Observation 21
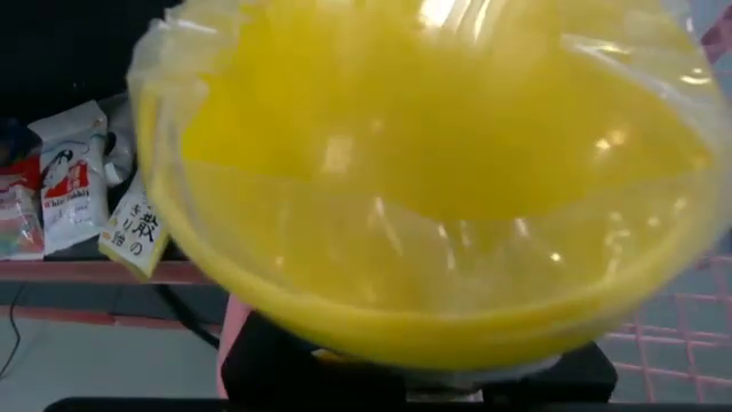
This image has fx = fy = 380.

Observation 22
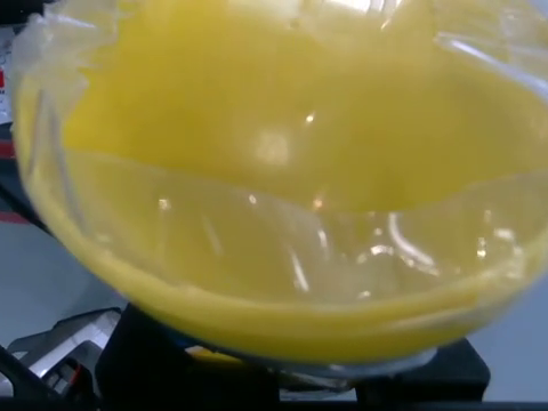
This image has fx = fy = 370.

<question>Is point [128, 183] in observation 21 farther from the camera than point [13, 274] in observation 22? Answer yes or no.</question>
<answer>No</answer>
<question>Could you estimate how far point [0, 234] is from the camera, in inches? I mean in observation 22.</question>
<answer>44.3</answer>
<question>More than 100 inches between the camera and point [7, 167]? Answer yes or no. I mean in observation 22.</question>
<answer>No</answer>
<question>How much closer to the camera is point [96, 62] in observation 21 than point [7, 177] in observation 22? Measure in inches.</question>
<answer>21.0</answer>
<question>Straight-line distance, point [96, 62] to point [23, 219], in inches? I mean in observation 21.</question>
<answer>10.6</answer>
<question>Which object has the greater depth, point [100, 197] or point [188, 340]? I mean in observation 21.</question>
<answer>point [188, 340]</answer>
